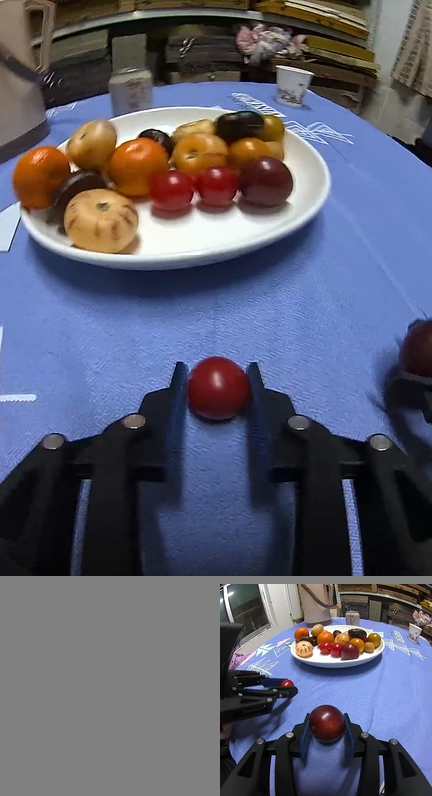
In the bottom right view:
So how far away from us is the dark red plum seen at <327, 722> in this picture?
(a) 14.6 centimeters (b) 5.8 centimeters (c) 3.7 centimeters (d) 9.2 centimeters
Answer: d
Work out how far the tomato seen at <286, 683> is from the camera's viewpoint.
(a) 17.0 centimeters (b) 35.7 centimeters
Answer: a
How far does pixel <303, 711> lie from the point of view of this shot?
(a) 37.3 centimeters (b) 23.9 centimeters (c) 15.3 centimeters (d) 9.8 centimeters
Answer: c
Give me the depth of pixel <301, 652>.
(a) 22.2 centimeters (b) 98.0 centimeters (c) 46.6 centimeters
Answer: a
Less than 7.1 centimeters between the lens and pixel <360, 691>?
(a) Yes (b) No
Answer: b
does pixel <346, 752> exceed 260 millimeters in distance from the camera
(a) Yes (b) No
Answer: b
